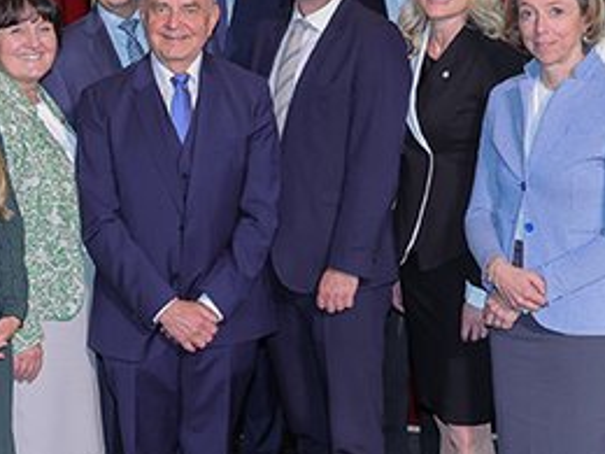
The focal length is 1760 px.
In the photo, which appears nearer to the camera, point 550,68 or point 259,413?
point 550,68

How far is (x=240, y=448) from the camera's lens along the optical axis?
5.08 metres

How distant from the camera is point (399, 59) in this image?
3876 millimetres

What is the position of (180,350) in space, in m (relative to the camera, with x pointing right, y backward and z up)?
(-0.27, -3.89, -0.27)

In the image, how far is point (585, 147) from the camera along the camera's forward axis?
3559mm

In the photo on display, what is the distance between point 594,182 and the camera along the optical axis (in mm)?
3584

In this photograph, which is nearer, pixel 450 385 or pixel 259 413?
pixel 450 385

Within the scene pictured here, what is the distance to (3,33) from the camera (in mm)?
3834

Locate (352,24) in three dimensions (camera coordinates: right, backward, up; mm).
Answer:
(110, -3921, 449)

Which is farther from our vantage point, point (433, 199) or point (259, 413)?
point (259, 413)

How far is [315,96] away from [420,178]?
0.30 m

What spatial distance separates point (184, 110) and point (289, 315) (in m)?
0.54

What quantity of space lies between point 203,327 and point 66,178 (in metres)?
0.45

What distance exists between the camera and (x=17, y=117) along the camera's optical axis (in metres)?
3.81

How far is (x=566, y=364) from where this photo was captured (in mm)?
3657

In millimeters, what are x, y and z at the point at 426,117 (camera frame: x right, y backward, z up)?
(275, -3935, 243)

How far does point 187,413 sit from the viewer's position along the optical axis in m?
3.93

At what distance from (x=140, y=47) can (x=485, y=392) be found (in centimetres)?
134

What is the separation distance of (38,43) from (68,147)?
9.8 inches

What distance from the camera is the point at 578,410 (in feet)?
12.0

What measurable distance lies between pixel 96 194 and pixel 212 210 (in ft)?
0.84
